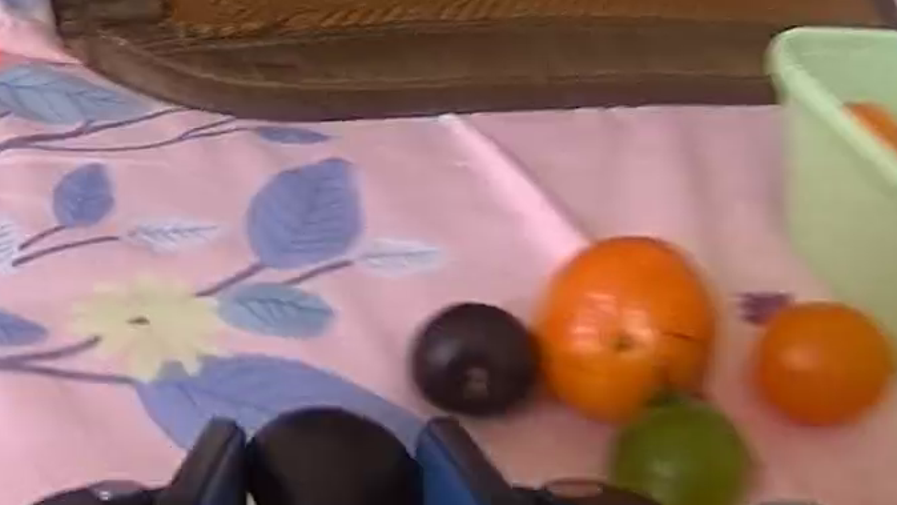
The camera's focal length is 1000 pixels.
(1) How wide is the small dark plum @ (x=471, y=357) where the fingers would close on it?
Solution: 1.0 in.
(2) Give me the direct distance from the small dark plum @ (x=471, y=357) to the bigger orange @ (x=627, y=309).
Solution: 1.3 in.
